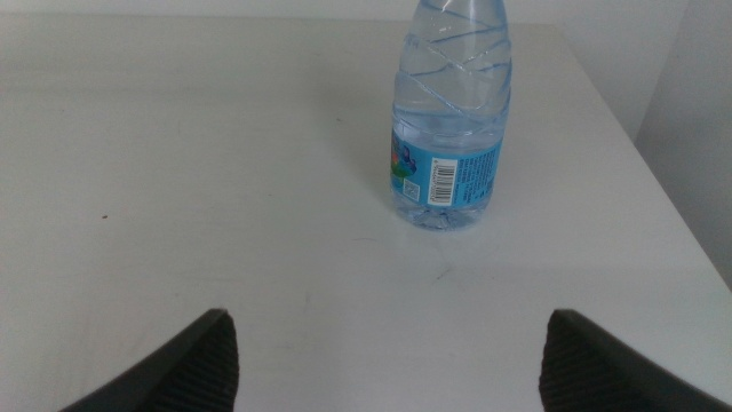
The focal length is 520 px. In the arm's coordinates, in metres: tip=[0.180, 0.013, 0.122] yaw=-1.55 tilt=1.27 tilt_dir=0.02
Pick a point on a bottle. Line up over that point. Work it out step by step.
Bottle: pixel (453, 74)
Where the gripper would land: below the picture
Gap right in the picture ≈ 0.034 m
Gap up in the picture ≈ 0.162 m
Picture right, in the arm's axes = (cos(yaw), sin(yaw)) = (cos(-1.55), sin(-1.55)) = (0.021, -1.000)
Picture up, in the arm's axes = (-sin(yaw), cos(yaw)) = (1.000, 0.021)
Move = gap right × picture right + gap up × picture up = 0.034 × (0.021, -1.000) + 0.162 × (1.000, 0.021) = (0.163, -0.031) m
New position = tip + move = (0.180, 0.013) + (0.163, -0.031) = (0.343, -0.018) m
Length of the move = √(0.163² + (-0.031)²) = 0.166 m
Lined up before moving (within 0.02 m)? 0.166 ≥ 0.02, so no
